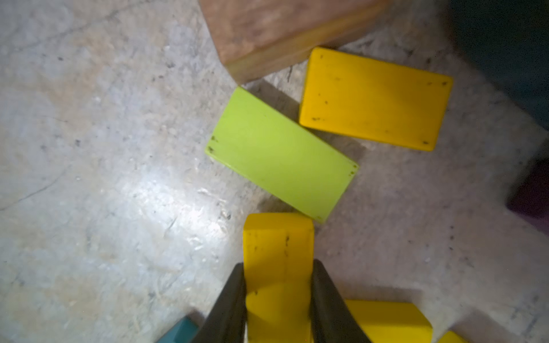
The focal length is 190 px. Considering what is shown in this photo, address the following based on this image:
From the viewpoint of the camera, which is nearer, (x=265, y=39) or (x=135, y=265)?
(x=265, y=39)

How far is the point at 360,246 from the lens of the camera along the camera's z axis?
0.104 m

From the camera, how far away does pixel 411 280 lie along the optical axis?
10.8 centimetres

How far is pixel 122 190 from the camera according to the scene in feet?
0.318

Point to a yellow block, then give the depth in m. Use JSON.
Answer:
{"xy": [277, 237], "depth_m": 0.078}

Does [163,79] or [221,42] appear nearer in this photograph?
[221,42]

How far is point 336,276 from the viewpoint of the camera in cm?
10.6

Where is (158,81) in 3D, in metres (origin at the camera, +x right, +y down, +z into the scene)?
(-0.055, -0.038, 0.090)

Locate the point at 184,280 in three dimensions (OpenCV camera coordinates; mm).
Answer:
(-50, 57, 105)

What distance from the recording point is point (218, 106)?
0.092 meters

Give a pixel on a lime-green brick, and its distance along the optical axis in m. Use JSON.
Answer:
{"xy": [281, 155], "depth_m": 0.080}

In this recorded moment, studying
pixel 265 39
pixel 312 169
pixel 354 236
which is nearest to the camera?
pixel 265 39

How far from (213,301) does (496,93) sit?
0.177 meters

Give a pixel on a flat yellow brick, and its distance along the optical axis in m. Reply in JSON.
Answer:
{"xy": [373, 98], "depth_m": 0.079}

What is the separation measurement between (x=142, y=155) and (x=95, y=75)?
0.128ft

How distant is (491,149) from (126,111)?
0.182 m

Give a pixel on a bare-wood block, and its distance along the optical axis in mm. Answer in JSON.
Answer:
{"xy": [281, 32], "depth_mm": 61}

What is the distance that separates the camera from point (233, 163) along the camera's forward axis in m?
0.081

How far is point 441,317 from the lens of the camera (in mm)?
111

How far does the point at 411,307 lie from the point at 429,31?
13.2cm

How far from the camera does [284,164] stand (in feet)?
0.266
